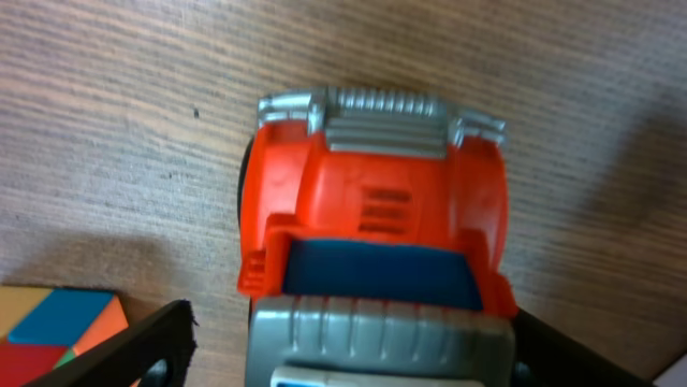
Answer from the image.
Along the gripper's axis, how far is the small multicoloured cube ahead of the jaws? 18 mm
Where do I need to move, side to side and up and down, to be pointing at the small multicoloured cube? Left: 100 mm; down: 22 mm
